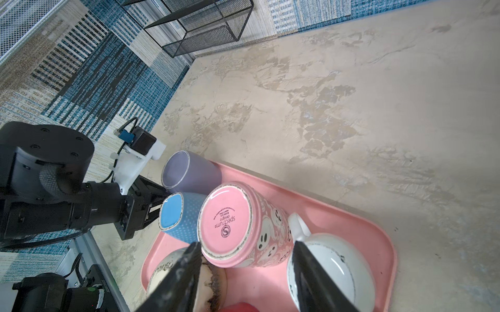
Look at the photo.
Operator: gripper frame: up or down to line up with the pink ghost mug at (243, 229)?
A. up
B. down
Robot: B
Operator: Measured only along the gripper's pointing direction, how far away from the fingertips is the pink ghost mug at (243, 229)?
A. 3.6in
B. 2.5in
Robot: B
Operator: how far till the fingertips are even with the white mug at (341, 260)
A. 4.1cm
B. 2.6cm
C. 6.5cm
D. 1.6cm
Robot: B
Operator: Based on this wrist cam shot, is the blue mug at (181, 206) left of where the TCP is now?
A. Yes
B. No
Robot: A
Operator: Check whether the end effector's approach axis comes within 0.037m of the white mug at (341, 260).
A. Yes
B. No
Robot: B
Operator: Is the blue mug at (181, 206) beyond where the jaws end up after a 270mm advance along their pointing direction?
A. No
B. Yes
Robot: A
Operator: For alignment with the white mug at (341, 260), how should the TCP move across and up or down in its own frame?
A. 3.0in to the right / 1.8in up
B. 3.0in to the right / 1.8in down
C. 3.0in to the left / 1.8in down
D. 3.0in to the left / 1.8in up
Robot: B
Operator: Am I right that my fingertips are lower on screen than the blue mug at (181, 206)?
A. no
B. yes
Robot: B
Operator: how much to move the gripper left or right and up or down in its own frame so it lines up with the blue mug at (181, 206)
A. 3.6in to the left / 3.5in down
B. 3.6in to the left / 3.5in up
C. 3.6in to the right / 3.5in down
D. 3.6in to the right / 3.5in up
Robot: A
